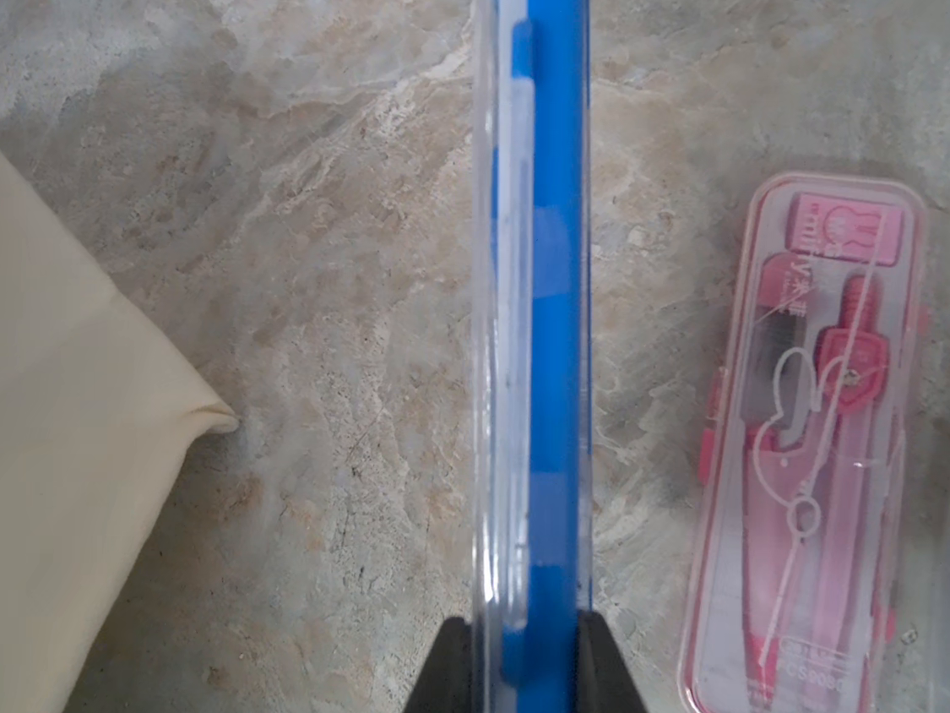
Prompt: Would panning the wrist camera slightly right bring the pink case at (789, 625) nearer the image centre?
[A] no
[B] yes
Response: [B] yes

Prompt: In a horizontally flipped, selfie-style version of this photo, is the pink case at (789, 625) on the right or left?
[A] right
[B] left
Response: [B] left

